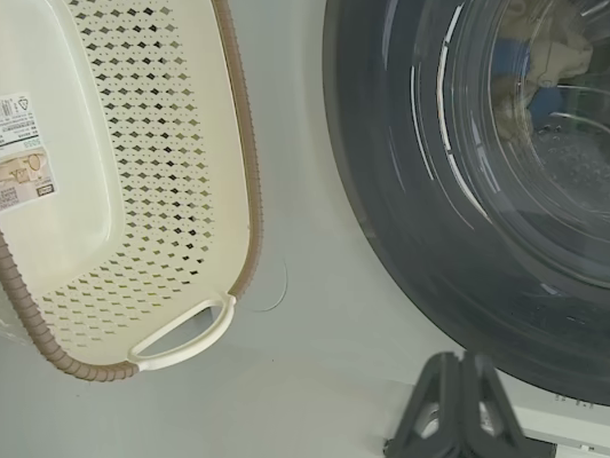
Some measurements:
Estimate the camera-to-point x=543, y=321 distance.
42.7 centimeters from the camera.
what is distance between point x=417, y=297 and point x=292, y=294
About 13.8 centimeters, straight-line.
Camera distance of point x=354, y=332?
Roughly 53.3 centimeters.
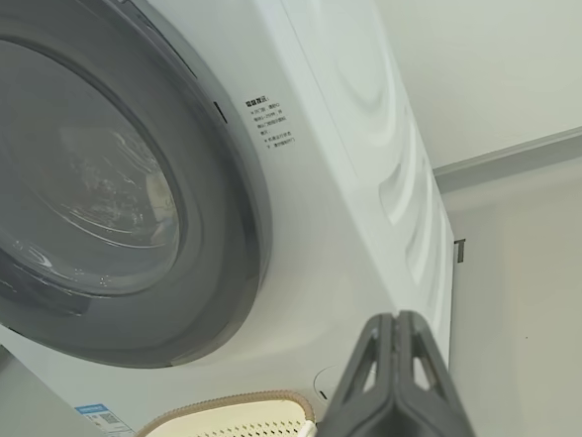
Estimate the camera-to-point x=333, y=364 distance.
60.5 centimeters from the camera.
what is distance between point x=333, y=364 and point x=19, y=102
About 44.2 centimeters, straight-line.
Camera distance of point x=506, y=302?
Roughly 74.0 centimeters.
